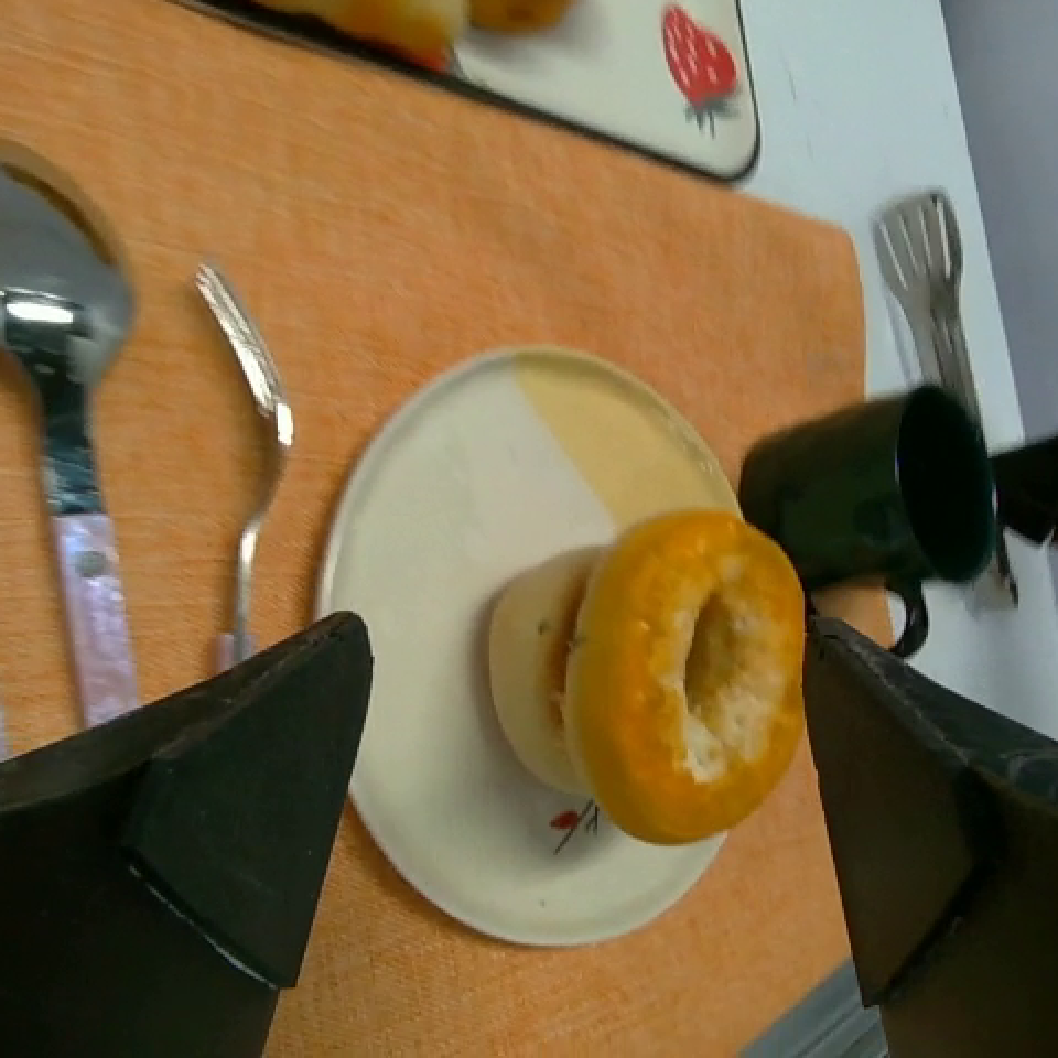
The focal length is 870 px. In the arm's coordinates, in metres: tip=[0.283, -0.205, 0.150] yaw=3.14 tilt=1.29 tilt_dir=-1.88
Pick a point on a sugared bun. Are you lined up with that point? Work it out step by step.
Sugared bun: at (642, 655)
Where the gripper would land if it went straight down: (263, 686)
Offset right in the picture ≈ 0.070 m
Offset up in the picture ≈ 0.008 m
Picture right, in the arm's axes = (cos(yaw), sin(yaw)) = (cos(3.14), sin(3.14)) = (-1.000, 0.002)
Picture up, in the arm's axes = (-sin(yaw), cos(yaw)) = (-0.002, -1.000)
Move = offset right * picture right + offset up * picture up = 0.070 * (-1.000, 0.002) + 0.008 * (-0.002, -1.000) = (-0.070, -0.008) m
Goal = tip + move = (0.283, -0.205) + (-0.070, -0.008) = (0.213, -0.213) m
Distance to move = sqrt((-0.070)^2 + (-0.008)^2) = 0.070 m
Lined up (within 0.02 m)? 0.070 >= 0.02, so no
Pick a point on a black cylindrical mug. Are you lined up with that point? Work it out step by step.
Black cylindrical mug: at (873, 494)
Where the gripper would land if it went straight down: (263, 686)
Offset right in the picture ≈ 0.212 m
Offset up in the picture ≈ 0.088 m
Picture right, in the arm's axes = (cos(yaw), sin(yaw)) = (cos(3.14), sin(3.14)) = (-1.000, 0.002)
Picture up, in the arm's axes = (-sin(yaw), cos(yaw)) = (-0.002, -1.000)
Move = offset right * picture right + offset up * picture up = 0.212 * (-1.000, 0.002) + 0.088 * (-0.002, -1.000) = (-0.212, -0.088) m
Goal = tip + move = (0.283, -0.205) + (-0.212, -0.088) = (0.071, -0.293) m
Distance to move = sqrt((-0.212)^2 + (-0.088)^2) = 0.230 m
Lined up (within 0.02 m)? 0.230 >= 0.02, so no
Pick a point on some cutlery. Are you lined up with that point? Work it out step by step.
Cutlery: at (29, 270)
Where the gripper would land if it went straight down: (263, 686)
Offset right in the picture ≈ -0.072 m
Offset up in the picture ≈ 0.092 m
Picture right, in the arm's axes = (cos(yaw), sin(yaw)) = (cos(3.14), sin(3.14)) = (-1.000, 0.002)
Picture up, in the arm's axes = (-sin(yaw), cos(yaw)) = (-0.002, -1.000)
Move = offset right * picture right + offset up * picture up = -0.072 * (-1.000, 0.002) + 0.092 * (-0.002, -1.000) = (0.072, -0.092) m
Goal = tip + move = (0.283, -0.205) + (0.072, -0.092) = (0.355, -0.297) m
Distance to move = sqrt(0.072^2 + (-0.092)^2) = 0.117 m
Lined up (within 0.02 m)? 0.117 >= 0.02, so no
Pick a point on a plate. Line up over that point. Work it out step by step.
Plate: at (530, 452)
Where the gripper would land if it went straight down: (263, 686)
Offset right in the picture ≈ 0.084 m
Offset up in the picture ≈ 0.089 m
Picture right, in the arm's axes = (cos(yaw), sin(yaw)) = (cos(3.14), sin(3.14)) = (-1.000, 0.002)
Picture up, in the arm's axes = (-sin(yaw), cos(yaw)) = (-0.002, -1.000)
Move = offset right * picture right + offset up * picture up = 0.084 * (-1.000, 0.002) + 0.089 * (-0.002, -1.000) = (-0.084, -0.089) m
Goal = tip + move = (0.283, -0.205) + (-0.084, -0.089) = (0.199, -0.294) m
Distance to move = sqrt((-0.084)^2 + (-0.089)^2) = 0.122 m
Lined up already (within 0.02 m)? 0.122 >= 0.02, so no
